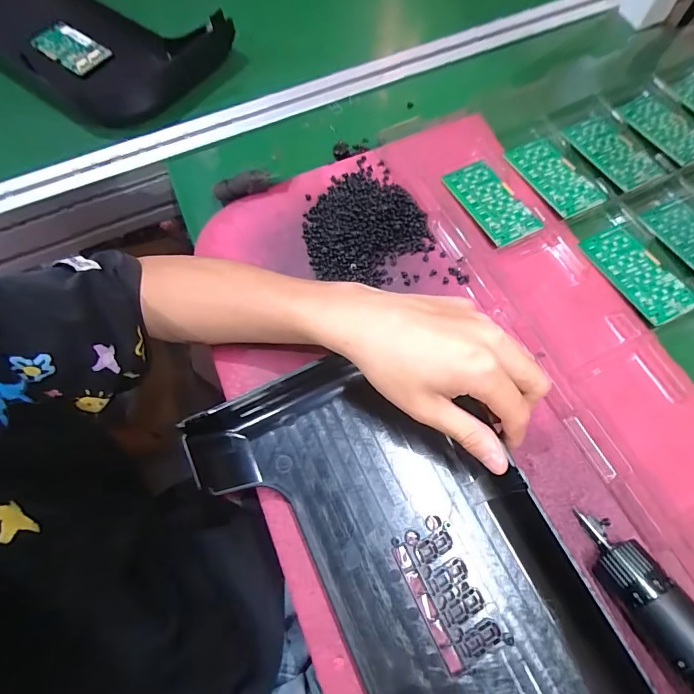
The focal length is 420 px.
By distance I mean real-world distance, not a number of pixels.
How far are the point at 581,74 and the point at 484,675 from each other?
0.550 meters

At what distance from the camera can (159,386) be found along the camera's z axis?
0.885 m

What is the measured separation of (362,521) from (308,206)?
277 mm

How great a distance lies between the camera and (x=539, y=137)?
41.7 centimetres

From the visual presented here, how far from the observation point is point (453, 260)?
36.5 cm

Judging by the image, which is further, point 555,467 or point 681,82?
point 681,82

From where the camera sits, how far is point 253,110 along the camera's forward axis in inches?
18.21

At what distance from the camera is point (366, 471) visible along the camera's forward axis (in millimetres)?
300

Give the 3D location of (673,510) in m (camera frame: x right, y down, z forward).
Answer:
(0.226, 0.113, 0.290)

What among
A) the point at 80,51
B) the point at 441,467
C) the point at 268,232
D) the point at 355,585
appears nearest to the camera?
the point at 355,585

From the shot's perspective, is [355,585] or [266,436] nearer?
[355,585]

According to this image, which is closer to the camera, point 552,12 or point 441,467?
point 441,467

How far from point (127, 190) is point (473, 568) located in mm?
485

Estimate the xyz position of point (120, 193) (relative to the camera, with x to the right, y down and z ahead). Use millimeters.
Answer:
(-246, -168, 457)

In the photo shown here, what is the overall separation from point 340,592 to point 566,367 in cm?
23.4

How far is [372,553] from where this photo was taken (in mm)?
280

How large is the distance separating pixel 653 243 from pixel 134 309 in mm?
437

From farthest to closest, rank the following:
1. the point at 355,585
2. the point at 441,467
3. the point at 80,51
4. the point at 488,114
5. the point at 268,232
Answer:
the point at 80,51
the point at 488,114
the point at 268,232
the point at 441,467
the point at 355,585

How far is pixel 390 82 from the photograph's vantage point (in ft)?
1.541

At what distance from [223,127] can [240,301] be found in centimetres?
27.7

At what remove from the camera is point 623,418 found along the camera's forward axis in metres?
0.316

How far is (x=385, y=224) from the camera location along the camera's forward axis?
37.3 cm

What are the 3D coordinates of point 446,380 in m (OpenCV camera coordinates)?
(0.056, 0.018, 0.233)
